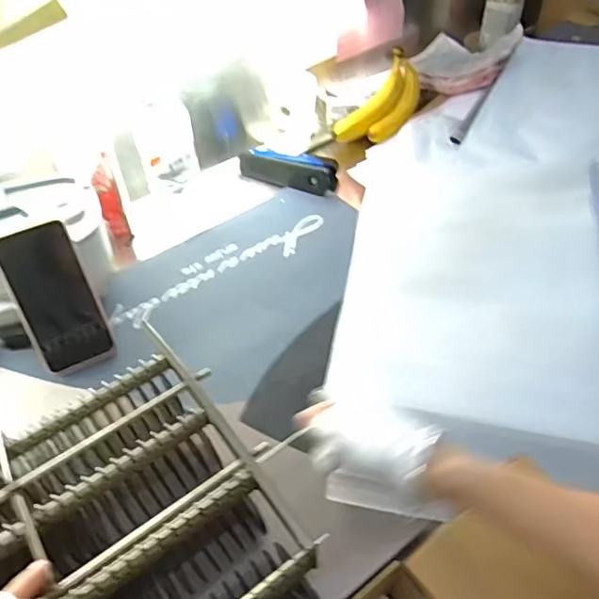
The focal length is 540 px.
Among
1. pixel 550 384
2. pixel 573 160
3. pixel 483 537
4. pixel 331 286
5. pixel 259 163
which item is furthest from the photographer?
pixel 259 163

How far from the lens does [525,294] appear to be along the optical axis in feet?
2.121

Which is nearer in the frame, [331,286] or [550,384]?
[550,384]

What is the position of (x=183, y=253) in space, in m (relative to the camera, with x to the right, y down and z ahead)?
(-0.157, -0.062, 0.732)

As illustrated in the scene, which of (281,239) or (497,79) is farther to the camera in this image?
(497,79)

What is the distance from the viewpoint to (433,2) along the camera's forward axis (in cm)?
110.6

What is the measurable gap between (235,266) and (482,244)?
32.1 centimetres

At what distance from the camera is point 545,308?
63.3 centimetres

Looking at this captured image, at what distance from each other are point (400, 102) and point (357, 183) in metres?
0.186

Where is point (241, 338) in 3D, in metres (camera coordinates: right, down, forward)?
(-0.067, 0.045, 0.630)

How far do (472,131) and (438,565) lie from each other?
0.636 meters

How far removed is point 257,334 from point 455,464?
0.308 metres

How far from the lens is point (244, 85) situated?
0.844 meters

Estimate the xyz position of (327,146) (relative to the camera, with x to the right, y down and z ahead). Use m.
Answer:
(0.045, -0.249, 0.881)

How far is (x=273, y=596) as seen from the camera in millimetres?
380

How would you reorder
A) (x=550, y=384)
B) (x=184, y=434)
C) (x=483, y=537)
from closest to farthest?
1. (x=483, y=537)
2. (x=184, y=434)
3. (x=550, y=384)

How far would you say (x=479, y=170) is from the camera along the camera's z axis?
775 millimetres

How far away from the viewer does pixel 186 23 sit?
704 millimetres

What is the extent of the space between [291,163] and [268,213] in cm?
8.8

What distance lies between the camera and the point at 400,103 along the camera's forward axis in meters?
0.892

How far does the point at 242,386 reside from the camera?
57.8 cm

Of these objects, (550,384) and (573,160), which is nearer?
(550,384)

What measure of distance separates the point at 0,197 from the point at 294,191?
394 millimetres
